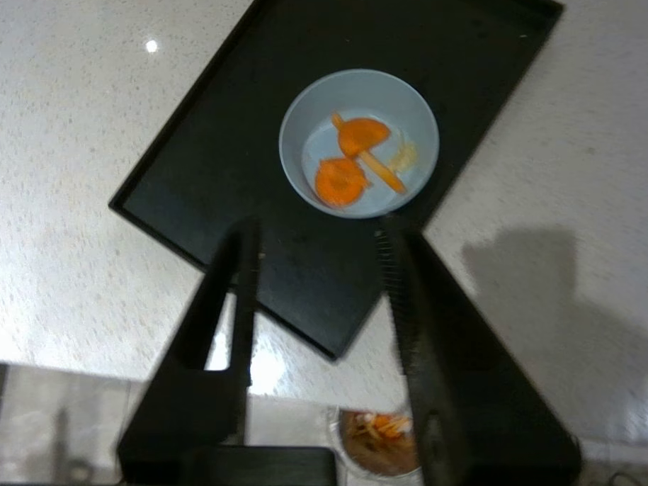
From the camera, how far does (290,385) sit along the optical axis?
370mm

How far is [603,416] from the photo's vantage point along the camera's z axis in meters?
0.357

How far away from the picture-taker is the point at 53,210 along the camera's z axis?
40.4cm

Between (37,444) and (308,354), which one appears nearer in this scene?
(308,354)

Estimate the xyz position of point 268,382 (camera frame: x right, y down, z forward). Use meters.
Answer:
(-0.046, 0.114, 0.371)

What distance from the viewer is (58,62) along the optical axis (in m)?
0.429

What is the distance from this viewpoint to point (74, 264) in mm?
394

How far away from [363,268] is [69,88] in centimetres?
33.0

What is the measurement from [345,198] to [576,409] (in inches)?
9.36

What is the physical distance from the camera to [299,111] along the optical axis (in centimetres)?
36.5

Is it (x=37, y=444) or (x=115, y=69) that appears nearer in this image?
(x=115, y=69)

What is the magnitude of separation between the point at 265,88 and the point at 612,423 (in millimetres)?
388

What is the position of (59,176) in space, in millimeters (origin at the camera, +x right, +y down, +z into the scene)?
(-248, -62, 409)

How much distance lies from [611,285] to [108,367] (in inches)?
16.36

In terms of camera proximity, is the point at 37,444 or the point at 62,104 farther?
the point at 37,444

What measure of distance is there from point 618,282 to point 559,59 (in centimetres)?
19.2

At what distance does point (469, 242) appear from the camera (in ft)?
1.257

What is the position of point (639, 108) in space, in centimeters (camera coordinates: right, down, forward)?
(25.7, -11.0, 39.5)

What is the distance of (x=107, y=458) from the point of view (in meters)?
1.181

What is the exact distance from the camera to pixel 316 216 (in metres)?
0.391

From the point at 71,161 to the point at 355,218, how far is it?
0.270 m
